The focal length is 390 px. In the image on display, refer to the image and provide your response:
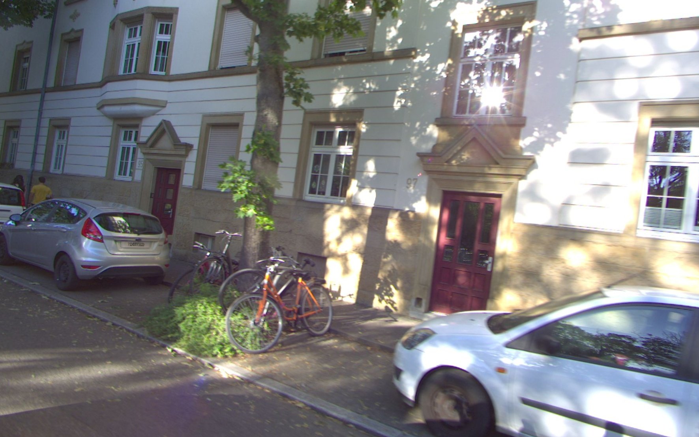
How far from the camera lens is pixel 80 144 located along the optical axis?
1393cm

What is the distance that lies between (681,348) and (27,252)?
940cm

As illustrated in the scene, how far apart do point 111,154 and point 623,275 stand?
46.4ft

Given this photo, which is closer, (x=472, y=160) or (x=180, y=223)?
(x=472, y=160)

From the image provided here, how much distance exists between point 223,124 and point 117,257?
4981 millimetres

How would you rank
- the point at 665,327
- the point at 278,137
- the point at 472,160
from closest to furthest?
the point at 665,327 < the point at 278,137 < the point at 472,160

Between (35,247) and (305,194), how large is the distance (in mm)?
5032

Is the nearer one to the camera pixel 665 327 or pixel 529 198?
pixel 665 327

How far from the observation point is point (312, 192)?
9829 mm

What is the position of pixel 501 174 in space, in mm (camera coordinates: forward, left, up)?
(6614, -2613, 726)

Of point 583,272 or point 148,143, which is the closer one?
point 583,272

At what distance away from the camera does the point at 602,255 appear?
5806mm

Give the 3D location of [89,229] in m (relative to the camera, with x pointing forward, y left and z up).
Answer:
(6.52, 4.24, -0.17)

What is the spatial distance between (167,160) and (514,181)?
939 cm

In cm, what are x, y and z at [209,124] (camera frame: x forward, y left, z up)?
(1078, 379, 245)

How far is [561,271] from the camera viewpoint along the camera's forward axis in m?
6.06

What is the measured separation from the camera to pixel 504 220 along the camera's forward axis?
21.9 ft

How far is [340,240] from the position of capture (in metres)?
8.20

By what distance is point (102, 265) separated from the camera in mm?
6419

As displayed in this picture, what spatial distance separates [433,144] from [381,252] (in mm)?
2223

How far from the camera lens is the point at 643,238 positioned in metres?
5.72

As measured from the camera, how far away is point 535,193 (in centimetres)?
648

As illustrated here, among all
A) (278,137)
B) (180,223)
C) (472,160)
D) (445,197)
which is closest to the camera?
(278,137)
